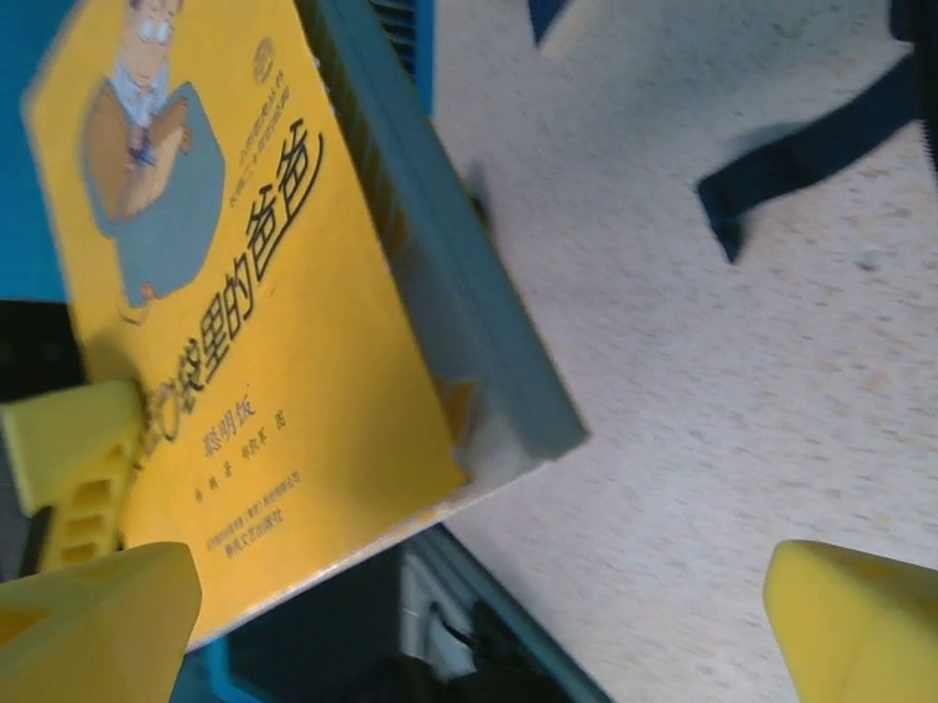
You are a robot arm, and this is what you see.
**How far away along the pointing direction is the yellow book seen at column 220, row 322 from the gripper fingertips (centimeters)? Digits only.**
6.4

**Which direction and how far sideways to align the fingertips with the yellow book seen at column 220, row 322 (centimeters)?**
6.5 left

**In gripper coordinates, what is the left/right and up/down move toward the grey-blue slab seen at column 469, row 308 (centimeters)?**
0.2 left / 3.6 up

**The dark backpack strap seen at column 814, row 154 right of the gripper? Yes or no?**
Yes.

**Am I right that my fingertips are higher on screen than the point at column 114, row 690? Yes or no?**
Yes.

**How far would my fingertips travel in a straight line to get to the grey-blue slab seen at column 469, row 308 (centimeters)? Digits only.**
4.4

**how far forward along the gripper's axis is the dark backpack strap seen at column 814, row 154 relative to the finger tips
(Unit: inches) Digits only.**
7.0

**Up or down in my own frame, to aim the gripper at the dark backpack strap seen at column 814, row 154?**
up

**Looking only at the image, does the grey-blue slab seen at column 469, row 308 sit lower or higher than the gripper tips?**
Higher.

